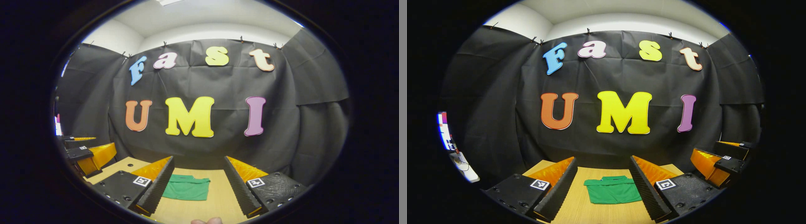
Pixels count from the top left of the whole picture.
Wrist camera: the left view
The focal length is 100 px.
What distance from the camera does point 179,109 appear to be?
0.71 m

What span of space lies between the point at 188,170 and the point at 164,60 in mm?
1156

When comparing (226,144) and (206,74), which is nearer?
(226,144)

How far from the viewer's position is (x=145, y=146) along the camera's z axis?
2.321 ft

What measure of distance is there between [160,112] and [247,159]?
2.671 ft

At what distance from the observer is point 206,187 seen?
46.5cm

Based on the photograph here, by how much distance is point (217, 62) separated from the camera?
0.73 meters

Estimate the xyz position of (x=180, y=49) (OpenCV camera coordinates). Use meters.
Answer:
(-0.201, -0.744, 0.787)

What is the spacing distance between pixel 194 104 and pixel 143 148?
614mm

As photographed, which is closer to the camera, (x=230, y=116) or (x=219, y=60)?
(x=230, y=116)

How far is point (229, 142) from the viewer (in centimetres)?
65.3

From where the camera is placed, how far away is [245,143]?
646 mm

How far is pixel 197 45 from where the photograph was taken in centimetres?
77.0

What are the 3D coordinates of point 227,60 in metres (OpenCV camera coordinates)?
(0.243, -0.536, 0.721)

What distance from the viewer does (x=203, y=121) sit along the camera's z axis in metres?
0.68

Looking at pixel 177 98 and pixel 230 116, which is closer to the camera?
pixel 230 116

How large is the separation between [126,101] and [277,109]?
134.9cm

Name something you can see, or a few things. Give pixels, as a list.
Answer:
- table [214,205]
- shirt [187,191]
